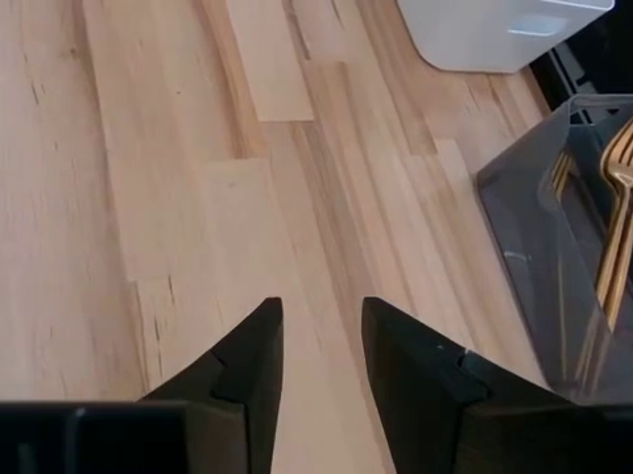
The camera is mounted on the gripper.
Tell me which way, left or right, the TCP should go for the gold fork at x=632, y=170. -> right
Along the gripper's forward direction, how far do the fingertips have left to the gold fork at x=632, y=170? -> 0.213m
